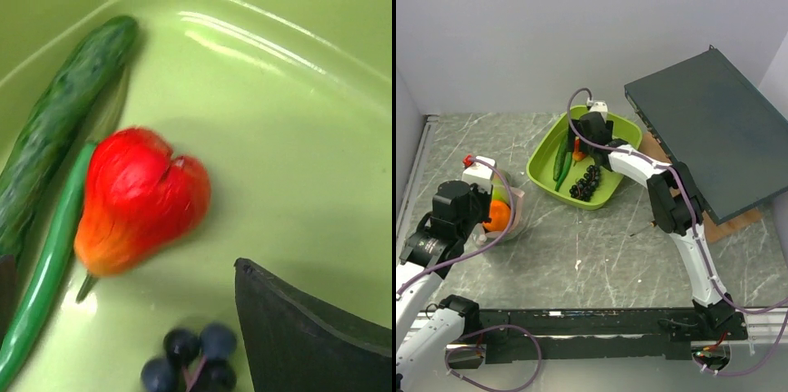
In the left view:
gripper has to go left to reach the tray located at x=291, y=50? no
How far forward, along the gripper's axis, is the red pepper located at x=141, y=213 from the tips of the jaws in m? 0.029 metres
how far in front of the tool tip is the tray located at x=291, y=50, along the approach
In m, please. 0.120 metres
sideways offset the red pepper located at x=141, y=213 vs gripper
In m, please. 0.007 metres to the right
